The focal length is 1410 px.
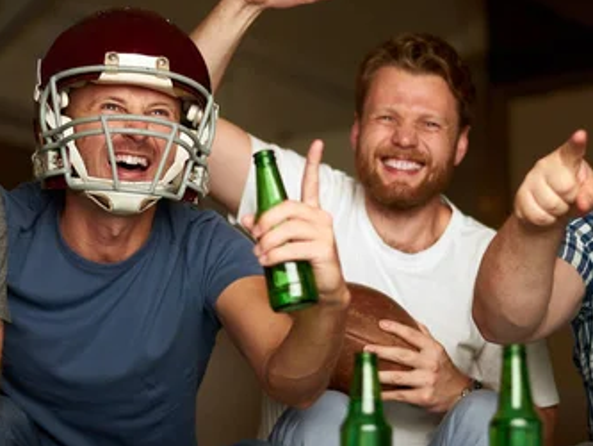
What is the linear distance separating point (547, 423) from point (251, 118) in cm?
478

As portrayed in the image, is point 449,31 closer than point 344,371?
No

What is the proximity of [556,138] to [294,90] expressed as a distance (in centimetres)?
140

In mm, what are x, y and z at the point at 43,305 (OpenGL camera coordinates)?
(-407, -133, -2273)

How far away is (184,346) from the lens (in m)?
2.29

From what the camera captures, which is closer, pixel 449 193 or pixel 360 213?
pixel 360 213

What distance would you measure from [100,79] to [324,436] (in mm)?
670

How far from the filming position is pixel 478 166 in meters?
7.49

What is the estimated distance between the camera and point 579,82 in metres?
7.47

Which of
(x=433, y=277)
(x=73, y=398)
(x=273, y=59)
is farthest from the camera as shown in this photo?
(x=273, y=59)

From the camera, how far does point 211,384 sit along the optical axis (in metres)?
2.80

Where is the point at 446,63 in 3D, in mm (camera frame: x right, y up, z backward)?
(309, 329, -2922)

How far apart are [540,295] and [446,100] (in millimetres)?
783

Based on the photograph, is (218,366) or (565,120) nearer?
(218,366)

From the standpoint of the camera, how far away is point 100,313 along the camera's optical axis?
7.46ft

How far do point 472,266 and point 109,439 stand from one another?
0.85m

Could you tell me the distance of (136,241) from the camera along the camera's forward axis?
234 centimetres

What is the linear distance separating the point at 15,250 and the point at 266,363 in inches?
18.8

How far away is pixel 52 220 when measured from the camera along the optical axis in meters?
2.37

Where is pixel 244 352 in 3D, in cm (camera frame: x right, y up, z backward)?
(-8, -20, -223)

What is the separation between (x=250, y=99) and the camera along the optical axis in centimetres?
723

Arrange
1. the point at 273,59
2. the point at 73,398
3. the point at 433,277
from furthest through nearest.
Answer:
1. the point at 273,59
2. the point at 433,277
3. the point at 73,398

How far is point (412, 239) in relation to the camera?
2.81 metres
